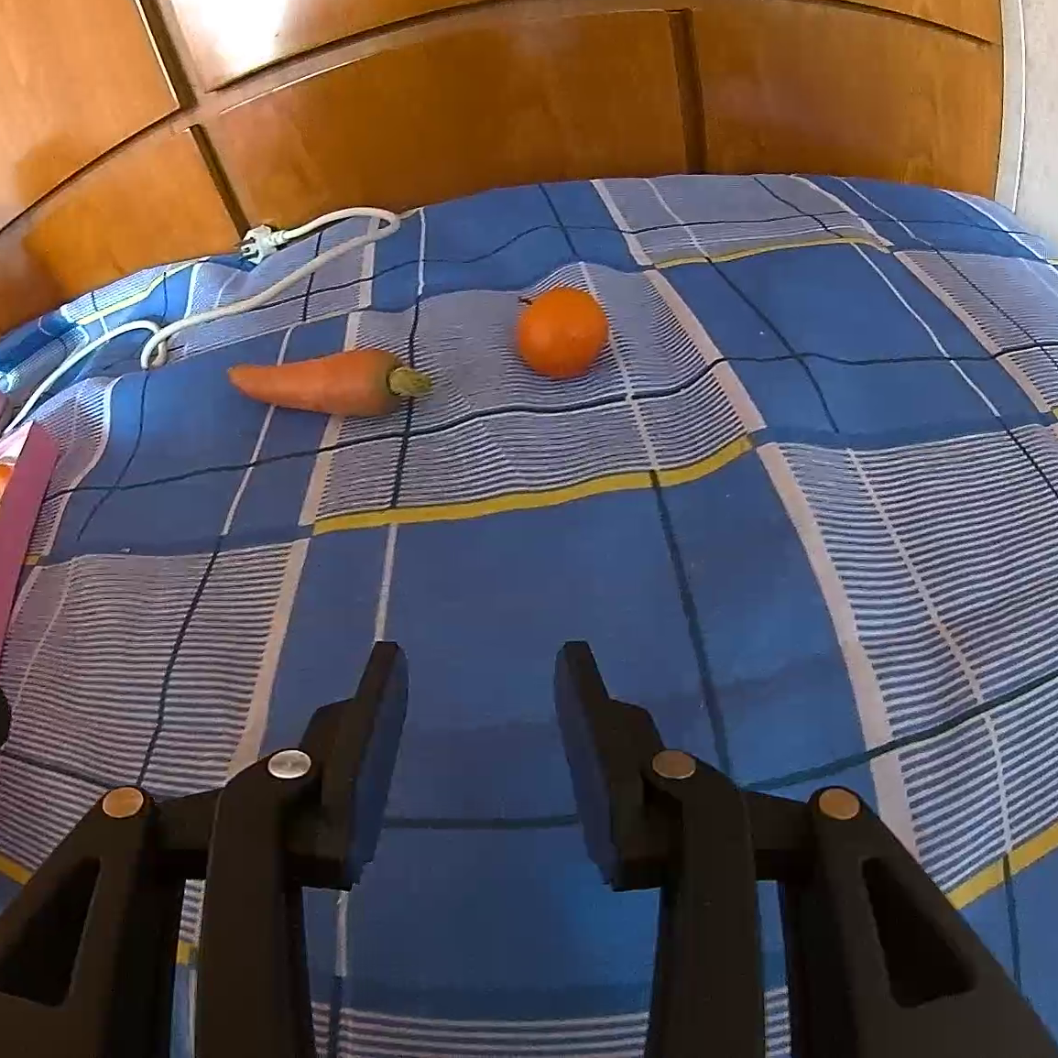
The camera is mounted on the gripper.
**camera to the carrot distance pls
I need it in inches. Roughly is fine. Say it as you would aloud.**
nine inches

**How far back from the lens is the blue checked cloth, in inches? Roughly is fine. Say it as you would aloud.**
six inches

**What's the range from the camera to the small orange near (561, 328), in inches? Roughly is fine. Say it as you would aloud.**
nine inches

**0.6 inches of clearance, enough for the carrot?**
no

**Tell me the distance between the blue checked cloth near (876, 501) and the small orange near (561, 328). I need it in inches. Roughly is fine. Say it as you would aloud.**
five inches

